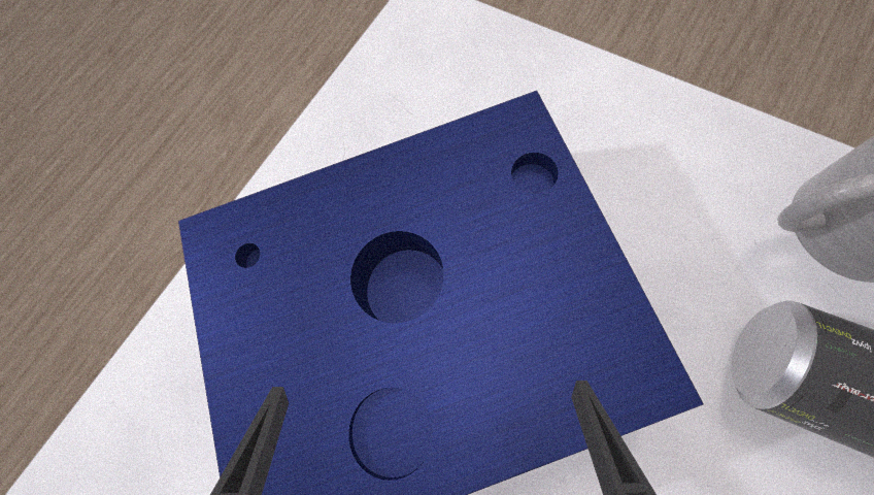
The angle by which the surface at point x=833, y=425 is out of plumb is 28°.
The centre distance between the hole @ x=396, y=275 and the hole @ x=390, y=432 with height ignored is 6.3 centimetres.
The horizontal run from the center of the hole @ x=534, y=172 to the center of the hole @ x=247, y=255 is 13.6 centimetres.
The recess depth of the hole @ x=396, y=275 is 2.9 centimetres.
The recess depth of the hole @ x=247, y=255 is 1.0 centimetres.
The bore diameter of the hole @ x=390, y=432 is 3.3 centimetres.
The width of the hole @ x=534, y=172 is 2.1 centimetres.
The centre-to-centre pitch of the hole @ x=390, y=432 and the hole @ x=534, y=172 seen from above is 12.6 centimetres.
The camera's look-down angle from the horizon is 72°.
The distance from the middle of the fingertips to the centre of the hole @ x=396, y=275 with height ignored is 5.1 centimetres.
